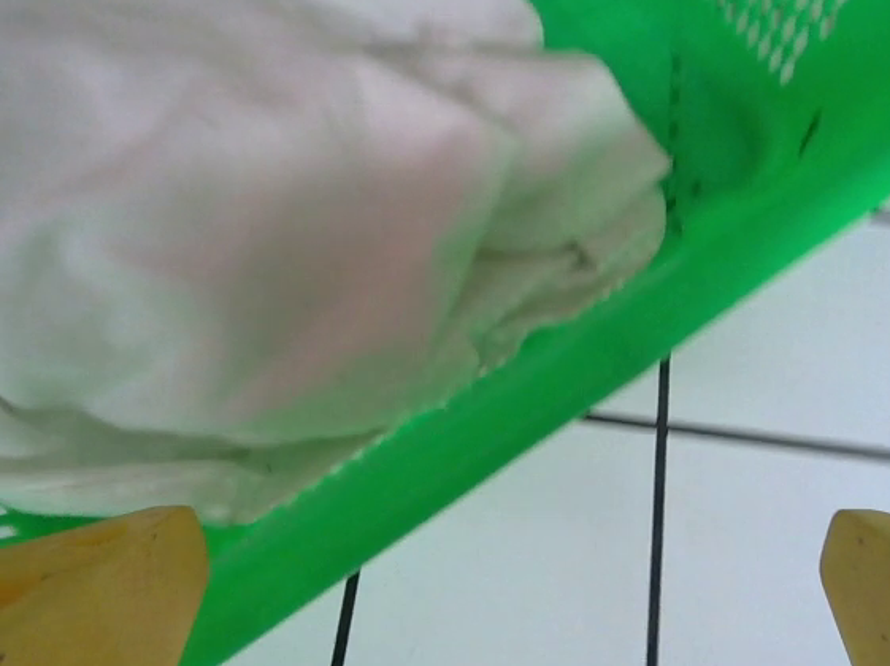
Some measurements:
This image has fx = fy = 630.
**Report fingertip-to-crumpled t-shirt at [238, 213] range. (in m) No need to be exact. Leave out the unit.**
0.11

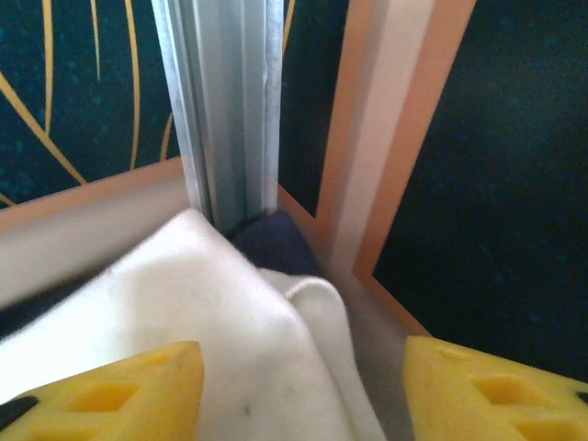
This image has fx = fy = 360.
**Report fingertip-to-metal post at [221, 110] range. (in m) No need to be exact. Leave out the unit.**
0.13

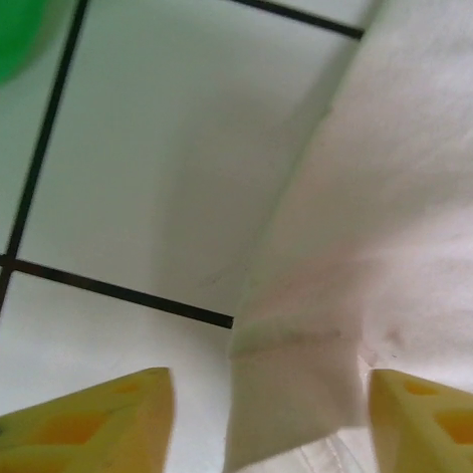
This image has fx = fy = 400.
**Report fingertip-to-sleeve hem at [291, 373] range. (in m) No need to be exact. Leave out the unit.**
0.03

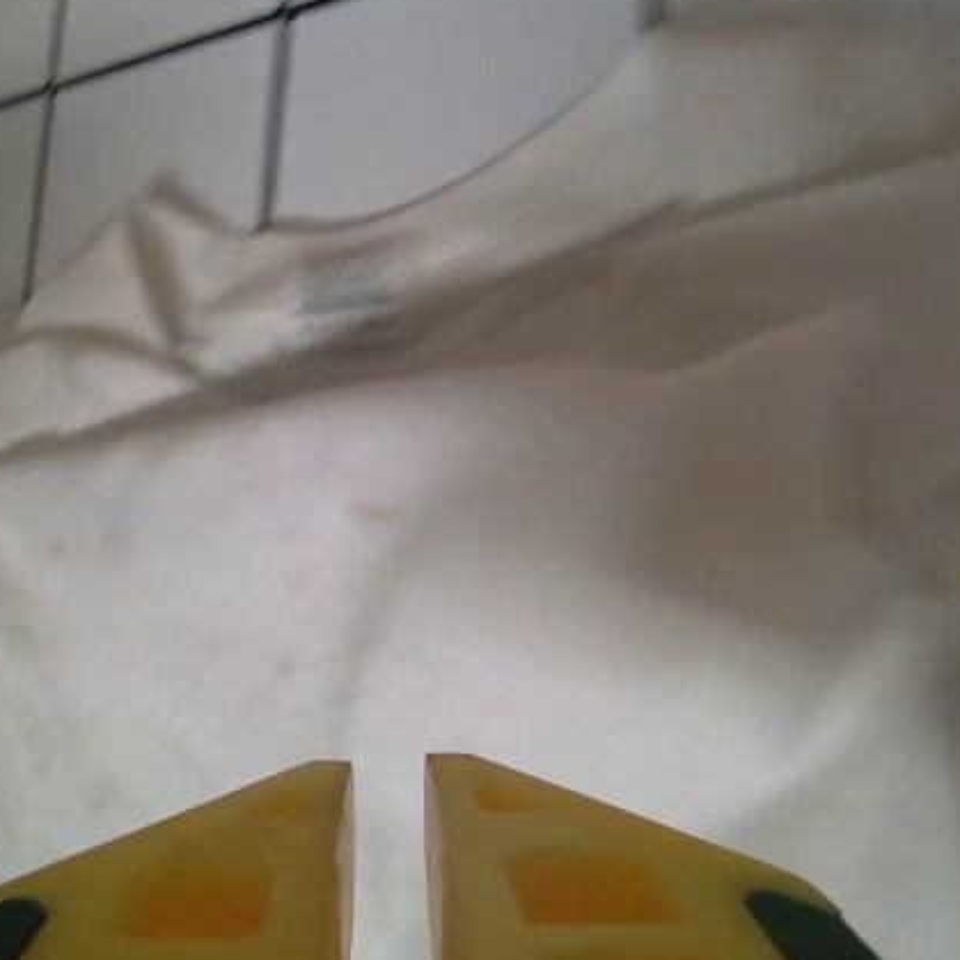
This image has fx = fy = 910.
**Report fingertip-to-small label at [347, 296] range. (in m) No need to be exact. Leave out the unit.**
0.15

